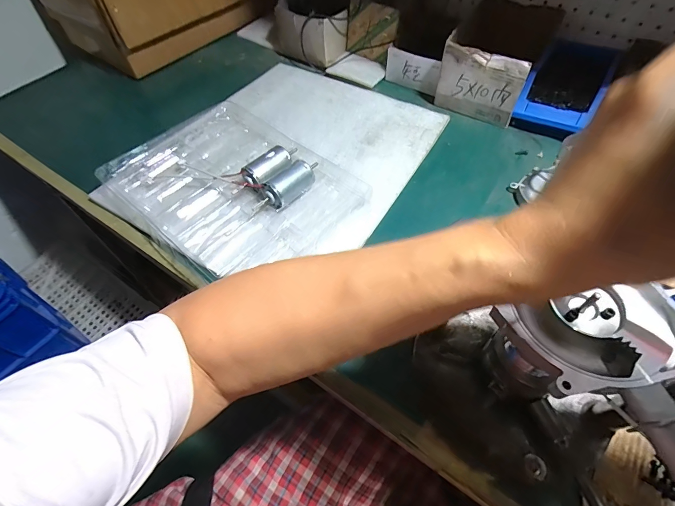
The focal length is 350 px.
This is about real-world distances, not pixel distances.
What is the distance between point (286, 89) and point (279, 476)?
2.205 ft

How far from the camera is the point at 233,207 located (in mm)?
524

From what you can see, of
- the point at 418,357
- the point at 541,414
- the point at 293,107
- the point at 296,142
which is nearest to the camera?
the point at 541,414

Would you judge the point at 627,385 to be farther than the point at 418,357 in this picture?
No

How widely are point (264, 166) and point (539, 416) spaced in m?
0.454

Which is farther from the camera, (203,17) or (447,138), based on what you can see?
(203,17)

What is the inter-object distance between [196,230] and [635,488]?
1.817 feet

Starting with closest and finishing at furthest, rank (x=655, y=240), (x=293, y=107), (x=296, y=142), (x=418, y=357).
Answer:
(x=655, y=240) < (x=418, y=357) < (x=296, y=142) < (x=293, y=107)

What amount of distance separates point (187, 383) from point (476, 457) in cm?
28.3

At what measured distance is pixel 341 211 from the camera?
1.650 ft

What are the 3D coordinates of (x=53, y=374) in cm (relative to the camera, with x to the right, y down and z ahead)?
(-14.7, 6.3, 18.2)

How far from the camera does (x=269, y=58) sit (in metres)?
0.837

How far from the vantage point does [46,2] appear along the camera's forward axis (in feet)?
2.938

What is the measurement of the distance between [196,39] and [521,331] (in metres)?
0.983

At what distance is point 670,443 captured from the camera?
0.192 meters

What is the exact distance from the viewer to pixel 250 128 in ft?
2.060

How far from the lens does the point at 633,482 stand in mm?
321

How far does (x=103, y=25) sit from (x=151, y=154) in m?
0.316

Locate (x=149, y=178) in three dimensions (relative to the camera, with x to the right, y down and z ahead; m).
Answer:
(-0.303, -0.120, 0.569)

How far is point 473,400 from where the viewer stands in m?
0.356

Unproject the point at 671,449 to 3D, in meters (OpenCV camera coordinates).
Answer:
(0.181, 0.107, 0.191)

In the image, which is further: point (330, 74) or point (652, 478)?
point (330, 74)

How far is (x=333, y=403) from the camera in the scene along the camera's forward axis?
0.452m
